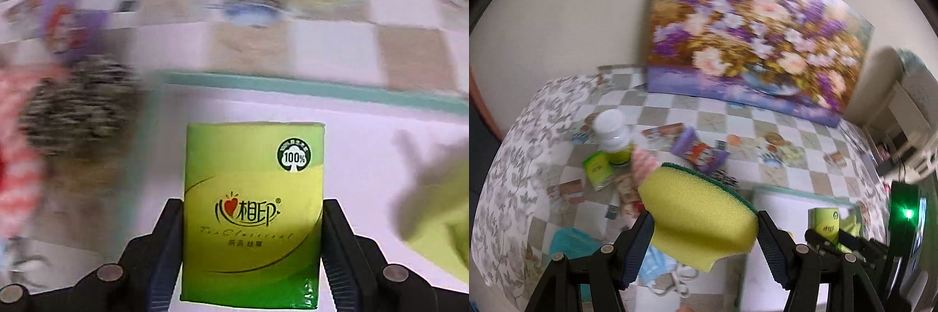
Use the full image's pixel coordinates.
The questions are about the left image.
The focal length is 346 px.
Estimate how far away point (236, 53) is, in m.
0.26
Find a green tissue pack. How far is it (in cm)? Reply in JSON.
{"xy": [254, 204], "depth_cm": 10.5}
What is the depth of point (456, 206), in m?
0.17
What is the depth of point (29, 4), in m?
0.30
